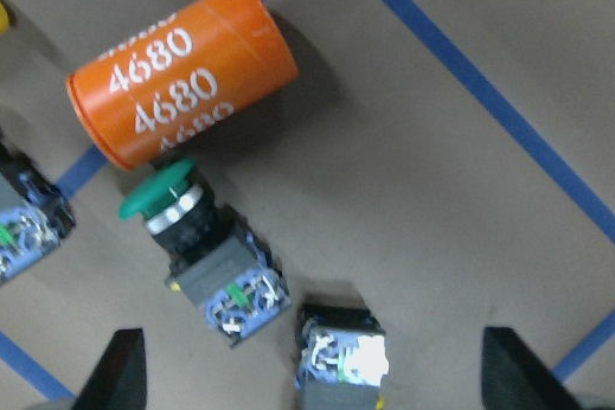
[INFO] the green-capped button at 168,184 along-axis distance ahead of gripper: 0.058 meters
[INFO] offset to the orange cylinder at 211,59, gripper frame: 0.035 meters to the left / 0.082 meters up / 0.049 meters forward
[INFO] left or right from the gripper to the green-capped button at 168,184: left
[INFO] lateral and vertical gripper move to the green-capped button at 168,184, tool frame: 0.053 meters to the left / 0.034 meters up
